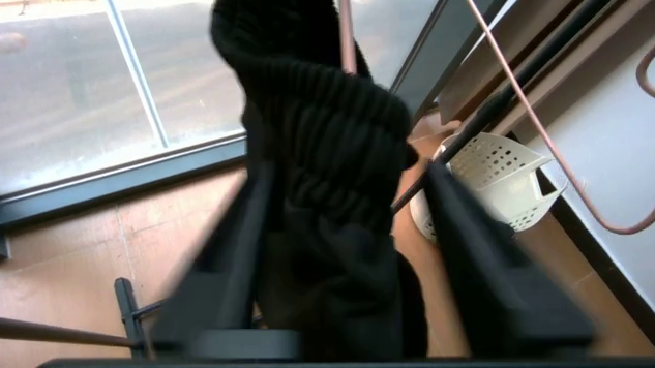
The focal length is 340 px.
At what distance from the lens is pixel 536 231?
151.3 cm

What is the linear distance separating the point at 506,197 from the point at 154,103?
4.312 feet

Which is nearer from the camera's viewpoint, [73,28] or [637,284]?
[73,28]

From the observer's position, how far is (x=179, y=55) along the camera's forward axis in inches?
34.74

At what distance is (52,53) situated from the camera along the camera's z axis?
73.1 cm

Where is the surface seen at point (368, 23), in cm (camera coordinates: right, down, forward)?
(13.6, -53.2, 110.9)

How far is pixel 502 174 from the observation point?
1.355 meters

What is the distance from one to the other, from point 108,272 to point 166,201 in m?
0.286

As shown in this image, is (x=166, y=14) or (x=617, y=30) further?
(x=617, y=30)

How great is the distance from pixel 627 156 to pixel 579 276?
0.546m

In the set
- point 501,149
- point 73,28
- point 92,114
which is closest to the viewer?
point 73,28

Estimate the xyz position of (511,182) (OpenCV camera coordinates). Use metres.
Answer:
(0.725, -0.005, 1.324)

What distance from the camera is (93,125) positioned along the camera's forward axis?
996 millimetres

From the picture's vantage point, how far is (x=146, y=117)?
41.48 inches

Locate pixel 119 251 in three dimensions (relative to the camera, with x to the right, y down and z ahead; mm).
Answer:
(-681, 223, 1081)

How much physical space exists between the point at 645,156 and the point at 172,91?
5.365 ft

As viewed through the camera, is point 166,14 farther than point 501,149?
No

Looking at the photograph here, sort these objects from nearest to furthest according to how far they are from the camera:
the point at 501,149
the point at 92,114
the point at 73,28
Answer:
the point at 73,28 < the point at 92,114 < the point at 501,149

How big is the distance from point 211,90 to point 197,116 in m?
0.126

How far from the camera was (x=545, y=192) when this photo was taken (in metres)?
1.573

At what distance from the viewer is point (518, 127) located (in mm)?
1596

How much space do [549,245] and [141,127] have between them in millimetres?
1718

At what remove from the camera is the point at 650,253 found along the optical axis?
1277 mm
